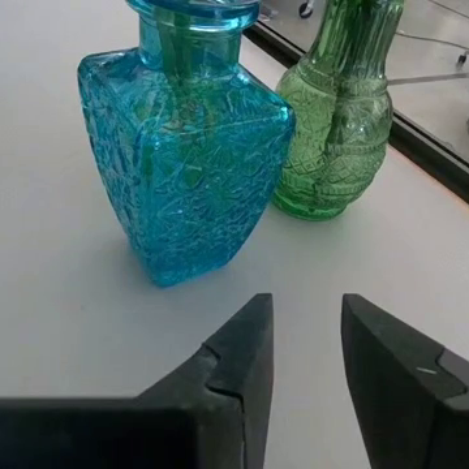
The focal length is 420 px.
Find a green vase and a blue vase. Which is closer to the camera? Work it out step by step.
Green vase: pixel (334, 86), depth: about 20.8 cm
Blue vase: pixel (192, 125), depth: about 13.9 cm
Comparison: 13.9 < 20.8
Closer to the camera: blue vase
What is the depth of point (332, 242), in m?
0.253
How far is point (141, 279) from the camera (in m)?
0.206
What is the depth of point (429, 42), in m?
3.598
